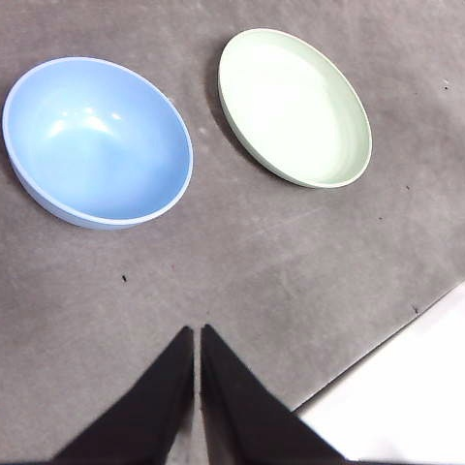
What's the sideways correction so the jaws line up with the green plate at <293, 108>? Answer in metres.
Roughly 0.108 m to the right.
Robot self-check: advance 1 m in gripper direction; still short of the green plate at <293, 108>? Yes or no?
no
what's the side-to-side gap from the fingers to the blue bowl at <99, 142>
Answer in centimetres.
8.2 cm to the left or so.
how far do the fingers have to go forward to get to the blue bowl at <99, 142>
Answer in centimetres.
About 26.0 cm, forward only.
